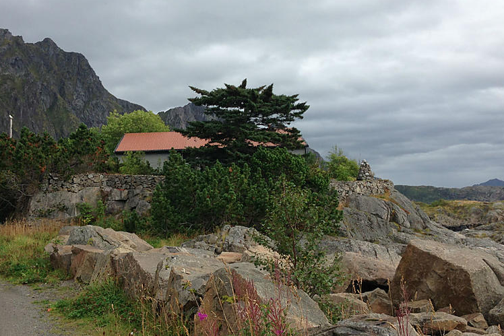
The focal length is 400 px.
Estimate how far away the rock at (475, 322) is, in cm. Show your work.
Edge pixels: (462, 317), (488, 325)
True size ≈ 43.6 cm
Apparent size = √((488 − 462)² + (325 − 317)²) = 27 px
Distance = focal length × true size / apparent size = 400 × 43.6 / 27 = 645.9 cm
